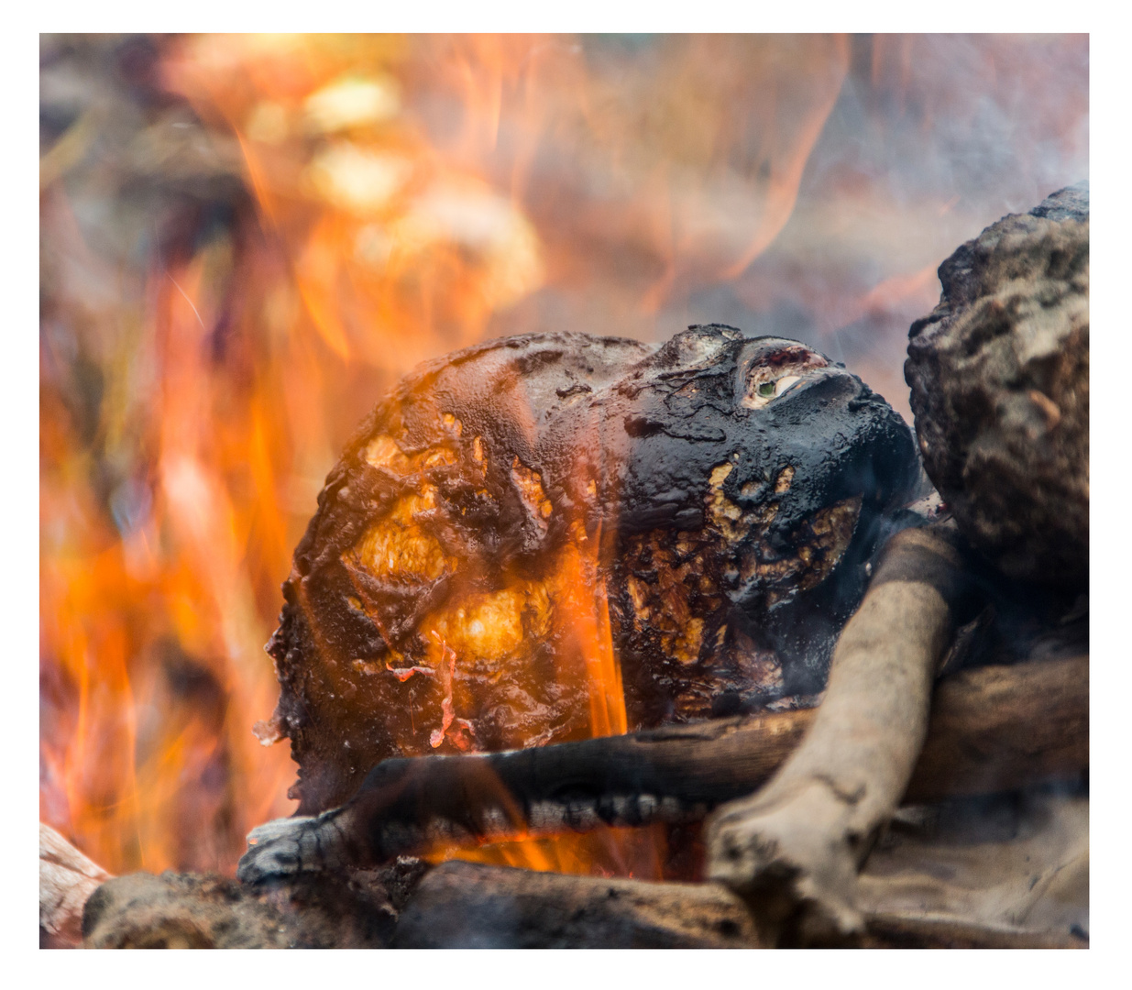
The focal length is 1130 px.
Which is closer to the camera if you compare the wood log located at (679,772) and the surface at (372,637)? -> Of the wood log located at (679,772) and the surface at (372,637), the shallower in depth is the wood log located at (679,772).
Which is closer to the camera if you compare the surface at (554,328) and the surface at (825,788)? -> Of the surface at (554,328) and the surface at (825,788), the shallower in depth is the surface at (825,788).
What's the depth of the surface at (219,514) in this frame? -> The scene depth at the surface at (219,514) is 364 mm.
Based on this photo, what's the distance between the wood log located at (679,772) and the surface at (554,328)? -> distance from the wood log located at (679,772) to the surface at (554,328) is roughly 150 mm
